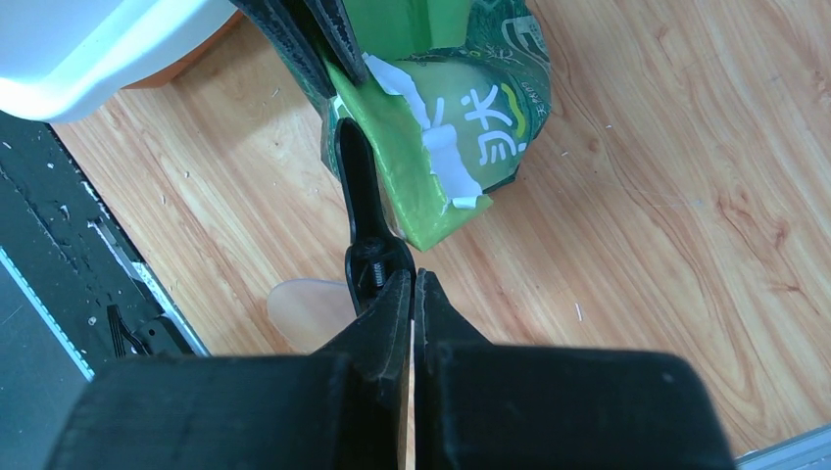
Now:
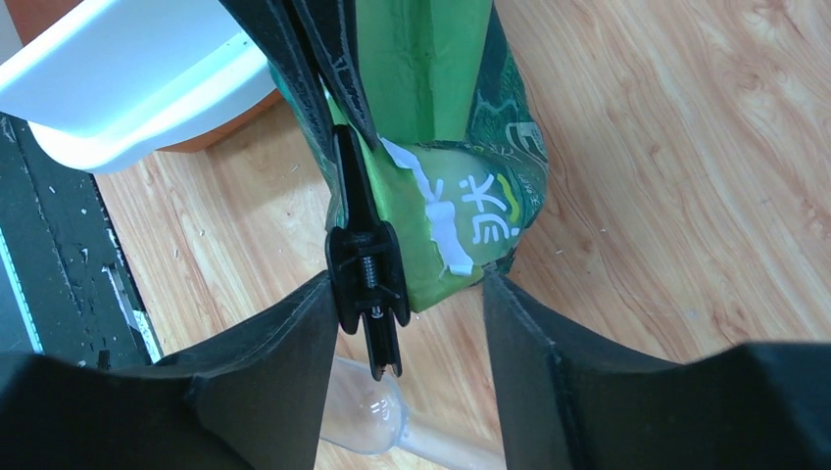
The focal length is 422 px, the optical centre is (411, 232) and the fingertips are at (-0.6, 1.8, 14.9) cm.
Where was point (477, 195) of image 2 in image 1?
[481, 111]
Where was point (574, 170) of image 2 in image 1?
[578, 65]
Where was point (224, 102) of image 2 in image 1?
[185, 26]
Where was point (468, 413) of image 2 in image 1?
[484, 320]
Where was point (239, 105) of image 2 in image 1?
[203, 29]
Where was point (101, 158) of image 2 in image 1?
[60, 104]
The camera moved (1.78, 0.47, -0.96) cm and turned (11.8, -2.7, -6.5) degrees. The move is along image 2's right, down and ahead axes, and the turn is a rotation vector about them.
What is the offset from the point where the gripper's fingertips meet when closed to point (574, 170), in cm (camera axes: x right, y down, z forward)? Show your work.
Same point in image 1: (578, 65)
Lens distortion: small
With the camera's turn undone = (578, 65) rotated by (-11.8, 2.7, 6.5) degrees = (604, 177)
Shift in x = 604 - 574 = 30 px
Pixels from centre = 604 - 411 = 193 px
Depth = (focal length * move right - pixels from centre * move ahead) / shift = (422 * 1.78 - 193 * (-0.96)) / 30 = (751.16 - (-185.28)) / 30 = 936.44 / 30 = 31.2 cm
Right of the camera = (x - centre x) * depth / focal length = (574 - 411) * 31.2 / 422 = 12.1 cm
Down from the camera = (y - centre y) * depth / focal length = (170 - 232) * 31.2 / 422 = -4.6 cm
Offset = (right, down, depth) - fingertips = (12.1, -4.6, 31.2) - (-0.6, 1.8, 14.9) = (12.7, -6.4, 16.3) cm
Between the fingers? no
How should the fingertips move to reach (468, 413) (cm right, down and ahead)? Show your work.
Same point in image 1: (484, 320)
Lens distortion: small
With the camera's turn undone = (484, 320) rotated by (-11.8, 2.7, 6.5) degrees = (494, 427)
Shift in x = 494 - 468 = 26 px
Pixels from centre = 494 - 411 = 83 px
Depth = (focal length * move right - pixels from centre * move ahead) / shift = (422 * 1.78 - 83 * (-0.96)) / 26 = (751.16 - (-79.68)) / 26 = 830.84 / 26 = 32.0 cm
Right of the camera = (x - centre x) * depth / focal length = (468 - 411) * 32.0 / 422 = 4.3 cm
Down from the camera = (y - centre y) * depth / focal length = (413 - 232) * 32.0 / 422 = 13.7 cm
Offset = (right, down, depth) - fingertips = (4.3, 13.7, 32.0) - (-0.6, 1.8, 14.9) = (4.9, 11.9, 17.1) cm
Between the fingers? no
